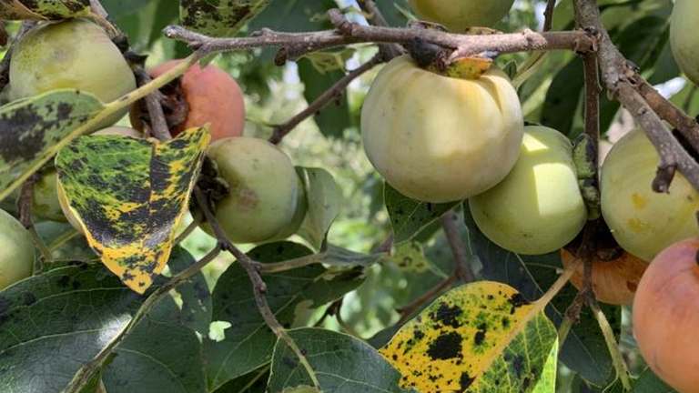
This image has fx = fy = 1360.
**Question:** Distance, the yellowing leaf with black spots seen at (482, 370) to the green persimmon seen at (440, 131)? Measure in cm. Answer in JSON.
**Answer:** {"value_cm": 9.6}

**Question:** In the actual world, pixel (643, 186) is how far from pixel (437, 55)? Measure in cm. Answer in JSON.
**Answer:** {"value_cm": 8.7}

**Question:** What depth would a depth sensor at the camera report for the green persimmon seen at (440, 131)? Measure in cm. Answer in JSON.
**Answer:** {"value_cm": 48.3}

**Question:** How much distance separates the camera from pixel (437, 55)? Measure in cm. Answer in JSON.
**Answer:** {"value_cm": 48.3}

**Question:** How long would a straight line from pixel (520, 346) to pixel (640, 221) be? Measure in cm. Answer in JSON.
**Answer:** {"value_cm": 7.5}

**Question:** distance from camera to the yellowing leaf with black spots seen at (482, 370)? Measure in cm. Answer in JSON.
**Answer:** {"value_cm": 51.8}

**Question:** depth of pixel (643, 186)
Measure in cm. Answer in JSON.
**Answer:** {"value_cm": 48.4}

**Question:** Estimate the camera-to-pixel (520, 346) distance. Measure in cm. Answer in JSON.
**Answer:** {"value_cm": 52.8}

